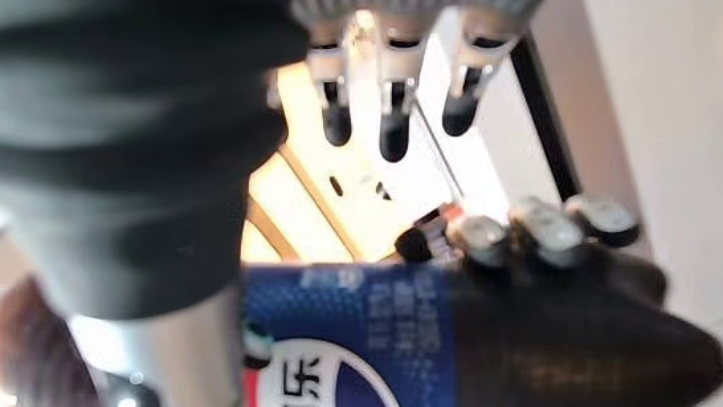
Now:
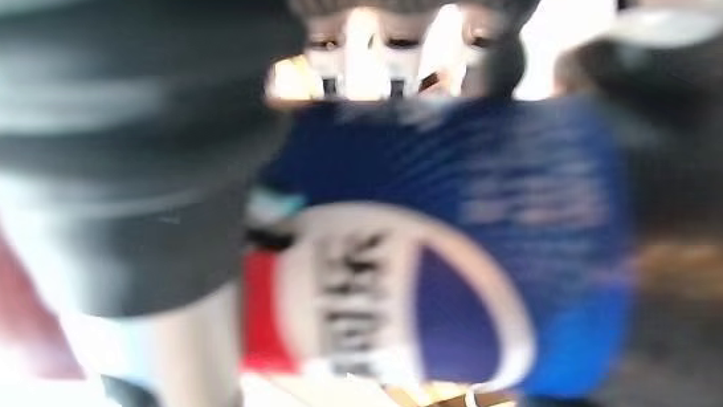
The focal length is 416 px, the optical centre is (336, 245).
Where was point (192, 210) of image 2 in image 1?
on the gripper
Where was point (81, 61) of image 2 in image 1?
on the gripper
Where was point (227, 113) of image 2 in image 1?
on the gripper
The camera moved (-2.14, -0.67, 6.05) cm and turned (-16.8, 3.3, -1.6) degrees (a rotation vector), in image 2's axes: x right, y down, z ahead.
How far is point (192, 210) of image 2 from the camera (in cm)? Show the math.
Same point in image 1: it moves with the camera, so can't triangulate
Depth ≈ 5.6 cm
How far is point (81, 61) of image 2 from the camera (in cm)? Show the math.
Same point in image 1: it moves with the camera, so can't triangulate
Depth ≈ 4.3 cm
